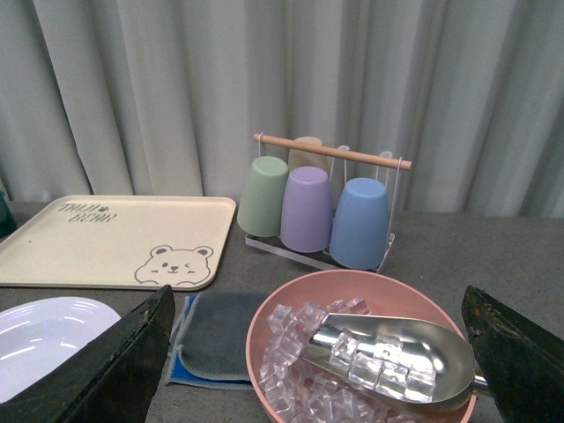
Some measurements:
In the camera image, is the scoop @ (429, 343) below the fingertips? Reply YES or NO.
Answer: YES.
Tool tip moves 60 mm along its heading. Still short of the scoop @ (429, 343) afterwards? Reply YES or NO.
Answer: YES
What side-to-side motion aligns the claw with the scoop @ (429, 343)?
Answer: Something like 4.8 in right.
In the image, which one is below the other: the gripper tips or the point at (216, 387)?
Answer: In the image, the point at (216, 387) is below the gripper tips.
